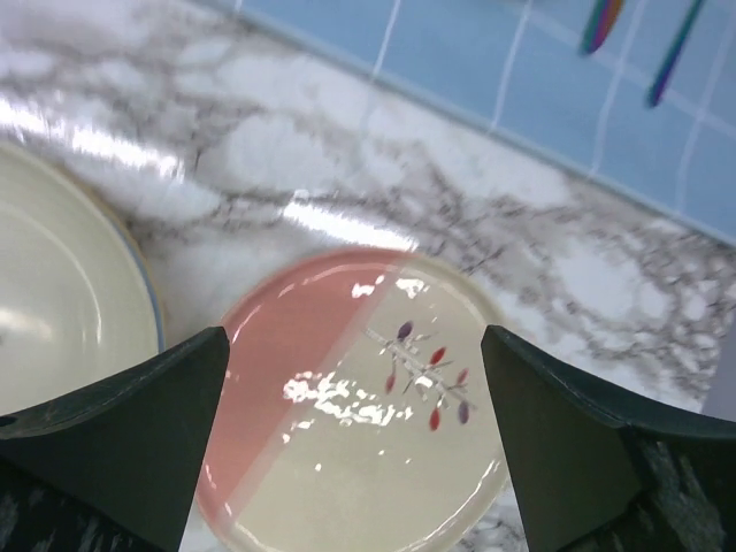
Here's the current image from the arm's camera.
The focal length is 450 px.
In this picture, how far from the camera is the surface at x=538, y=527? I need it in cm. Roughly is fine. Number only.
10
What's the camera depth reading for the twig plate at x=357, y=426? I need it in cm. Roughly is fine. Number only.
27
Does the surface at x=391, y=289 appear deeper in the image than the surface at x=559, y=227? (Y/N)
N
